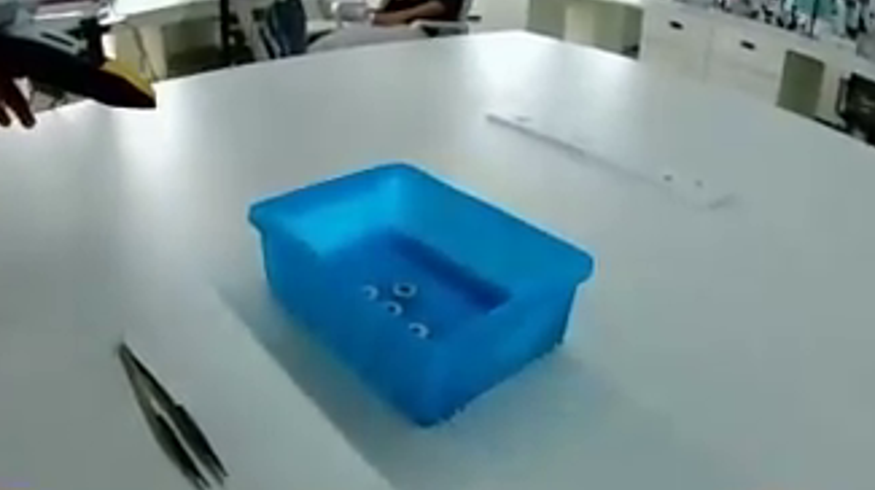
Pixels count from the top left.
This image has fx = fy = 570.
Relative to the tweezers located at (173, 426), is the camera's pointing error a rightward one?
yes
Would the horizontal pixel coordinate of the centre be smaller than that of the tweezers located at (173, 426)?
no
